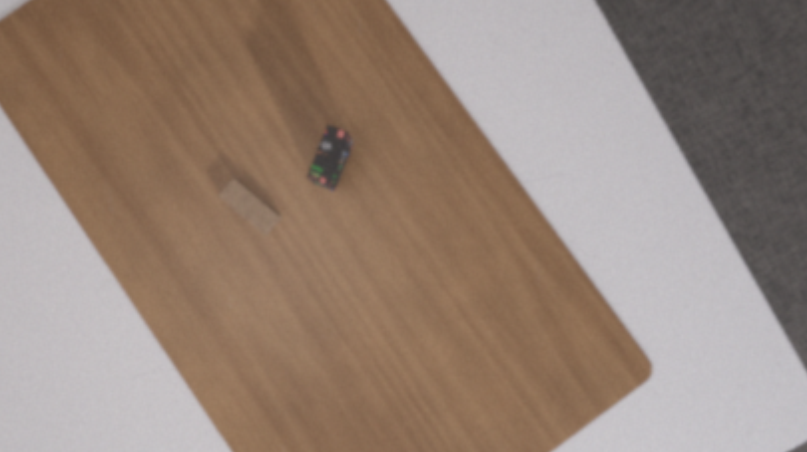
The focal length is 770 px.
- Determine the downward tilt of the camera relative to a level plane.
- 88°
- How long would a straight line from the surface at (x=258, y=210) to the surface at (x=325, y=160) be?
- 85mm
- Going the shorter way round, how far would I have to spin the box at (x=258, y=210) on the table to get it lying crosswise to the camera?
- 39°
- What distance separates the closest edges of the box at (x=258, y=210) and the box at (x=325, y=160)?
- 37mm
